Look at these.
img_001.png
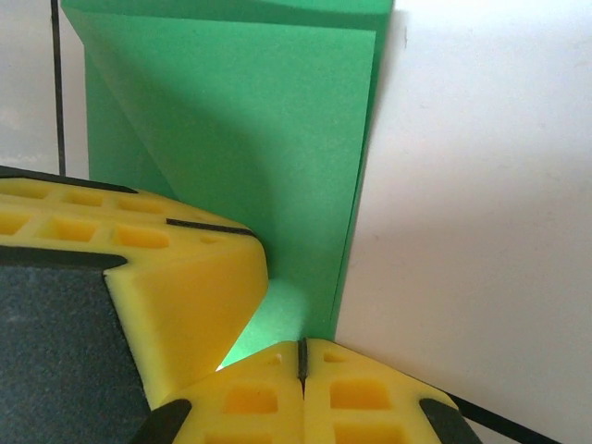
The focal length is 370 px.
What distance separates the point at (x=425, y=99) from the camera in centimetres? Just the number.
6.9
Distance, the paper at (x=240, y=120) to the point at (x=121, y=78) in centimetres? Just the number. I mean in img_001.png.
4.4
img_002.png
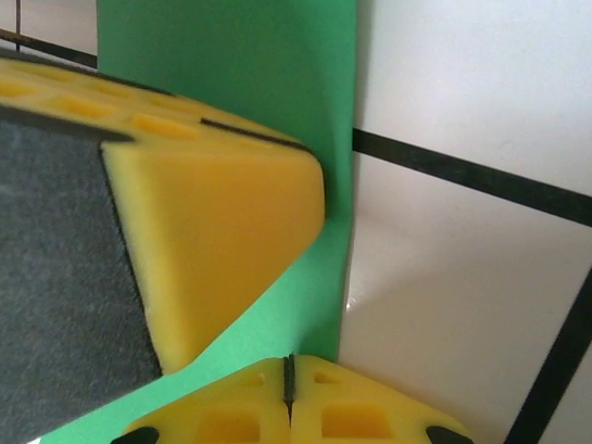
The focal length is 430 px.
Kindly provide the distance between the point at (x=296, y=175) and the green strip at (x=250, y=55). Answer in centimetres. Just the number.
3.6
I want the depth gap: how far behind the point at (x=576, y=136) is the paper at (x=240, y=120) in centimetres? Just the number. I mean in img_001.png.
2.6
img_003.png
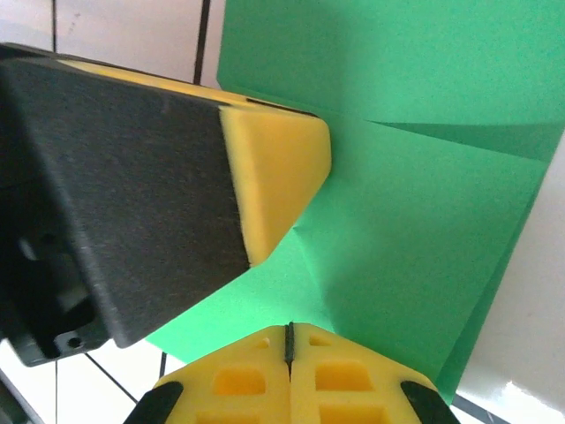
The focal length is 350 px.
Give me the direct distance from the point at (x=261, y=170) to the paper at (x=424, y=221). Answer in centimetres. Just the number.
4.7
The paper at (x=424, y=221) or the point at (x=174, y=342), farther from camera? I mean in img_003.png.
point at (x=174, y=342)
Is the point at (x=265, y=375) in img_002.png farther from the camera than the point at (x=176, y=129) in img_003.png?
yep
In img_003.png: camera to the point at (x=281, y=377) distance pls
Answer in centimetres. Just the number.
6.5
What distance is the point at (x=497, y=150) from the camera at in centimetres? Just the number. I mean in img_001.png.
6.5
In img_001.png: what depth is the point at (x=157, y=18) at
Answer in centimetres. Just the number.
9.3
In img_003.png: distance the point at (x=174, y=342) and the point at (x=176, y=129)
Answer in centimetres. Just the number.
12.3
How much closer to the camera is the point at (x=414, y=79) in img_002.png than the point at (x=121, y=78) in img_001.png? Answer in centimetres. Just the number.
3.1
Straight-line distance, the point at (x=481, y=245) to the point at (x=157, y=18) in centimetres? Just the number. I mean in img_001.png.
9.4
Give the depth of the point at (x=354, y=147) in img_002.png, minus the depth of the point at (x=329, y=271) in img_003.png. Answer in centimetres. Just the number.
-2.6
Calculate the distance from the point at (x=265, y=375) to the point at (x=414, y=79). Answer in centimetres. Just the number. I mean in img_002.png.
5.9
